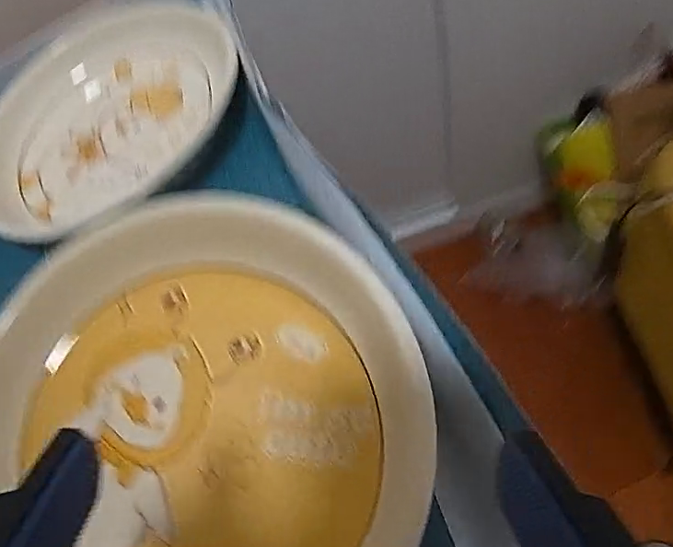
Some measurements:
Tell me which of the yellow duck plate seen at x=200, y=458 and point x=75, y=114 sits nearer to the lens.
The yellow duck plate seen at x=200, y=458 is closest.
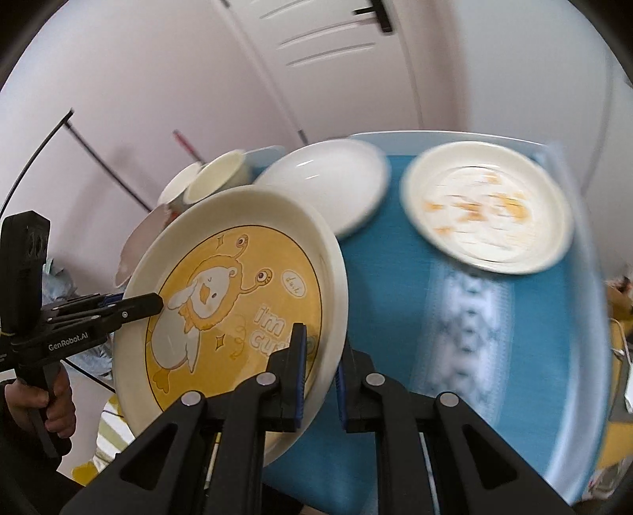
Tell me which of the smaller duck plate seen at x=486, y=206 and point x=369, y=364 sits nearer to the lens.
Point x=369, y=364 is closest.
